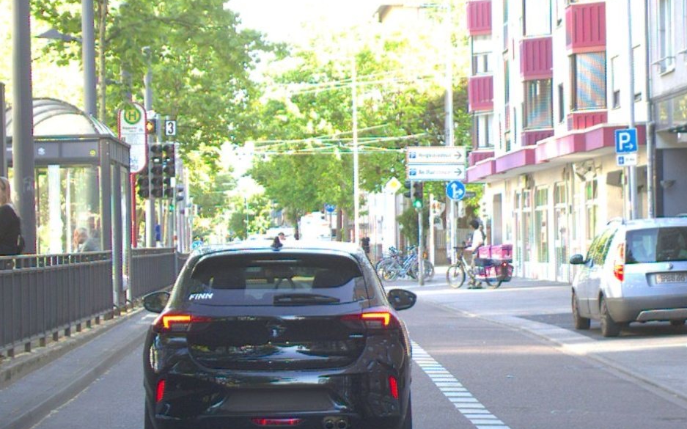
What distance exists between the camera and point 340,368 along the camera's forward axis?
15.0 metres

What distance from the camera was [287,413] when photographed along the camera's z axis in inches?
585

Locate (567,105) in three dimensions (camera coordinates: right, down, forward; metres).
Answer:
(6.81, -3.30, 76.44)

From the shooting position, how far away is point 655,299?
33.9 metres

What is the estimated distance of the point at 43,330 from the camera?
80.1 feet

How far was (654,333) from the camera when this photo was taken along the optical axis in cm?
3477

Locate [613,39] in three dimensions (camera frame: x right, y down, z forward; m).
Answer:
(6.80, -4.37, 63.52)

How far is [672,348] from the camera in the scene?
33.2 meters

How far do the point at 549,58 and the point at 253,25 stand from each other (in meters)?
32.2

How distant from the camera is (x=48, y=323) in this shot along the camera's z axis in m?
24.8

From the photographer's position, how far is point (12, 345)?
71.6 ft

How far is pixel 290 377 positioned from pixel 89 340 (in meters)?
14.6

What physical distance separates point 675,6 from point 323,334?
42258 mm

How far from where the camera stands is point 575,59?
2904 inches

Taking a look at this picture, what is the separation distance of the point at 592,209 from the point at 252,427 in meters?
56.6

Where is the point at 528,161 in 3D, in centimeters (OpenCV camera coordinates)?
(558, -158, 7599)
